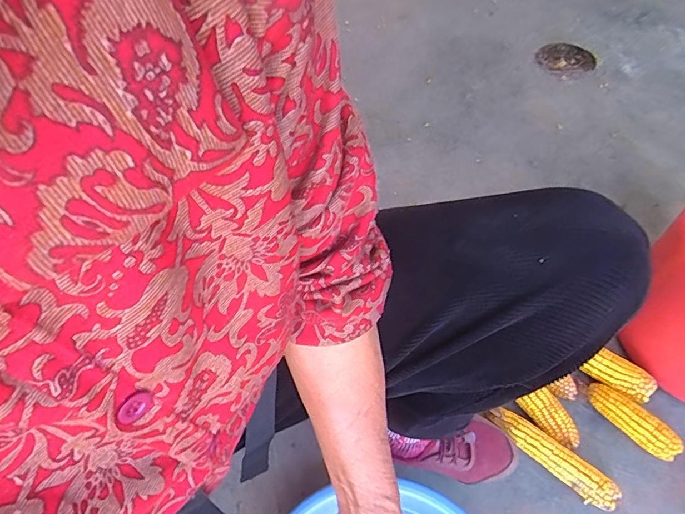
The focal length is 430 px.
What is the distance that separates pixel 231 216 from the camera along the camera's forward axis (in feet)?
0.587

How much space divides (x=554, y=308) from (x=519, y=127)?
2.856 ft

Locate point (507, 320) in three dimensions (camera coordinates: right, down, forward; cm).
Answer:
(11.3, 4.4, 30.0)

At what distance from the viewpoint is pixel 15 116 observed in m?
0.094

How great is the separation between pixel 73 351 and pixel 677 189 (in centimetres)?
113.8

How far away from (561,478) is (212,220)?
2.166 feet

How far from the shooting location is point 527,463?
0.645 metres

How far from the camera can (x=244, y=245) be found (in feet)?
0.626

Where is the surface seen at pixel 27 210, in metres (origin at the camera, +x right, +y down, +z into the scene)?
(-0.076, -0.011, 0.101)

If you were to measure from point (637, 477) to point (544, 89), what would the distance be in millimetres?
873

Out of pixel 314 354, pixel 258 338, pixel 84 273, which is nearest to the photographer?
pixel 84 273

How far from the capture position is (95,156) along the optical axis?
106 mm

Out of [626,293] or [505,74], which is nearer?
[626,293]

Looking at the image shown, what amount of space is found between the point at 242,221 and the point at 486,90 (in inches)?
44.68

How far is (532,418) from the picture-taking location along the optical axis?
66.1 cm

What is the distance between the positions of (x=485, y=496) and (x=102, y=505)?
577mm

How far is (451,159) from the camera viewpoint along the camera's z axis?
100.1cm

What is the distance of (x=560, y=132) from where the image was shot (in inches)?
40.64

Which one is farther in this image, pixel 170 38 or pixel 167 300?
pixel 167 300

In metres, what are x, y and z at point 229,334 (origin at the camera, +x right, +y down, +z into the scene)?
(-0.057, 0.039, 0.213)

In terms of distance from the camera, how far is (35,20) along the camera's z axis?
0.094 m

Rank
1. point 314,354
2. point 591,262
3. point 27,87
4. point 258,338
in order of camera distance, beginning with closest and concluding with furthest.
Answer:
1. point 27,87
2. point 258,338
3. point 591,262
4. point 314,354

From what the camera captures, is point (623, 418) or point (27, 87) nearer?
point (27, 87)
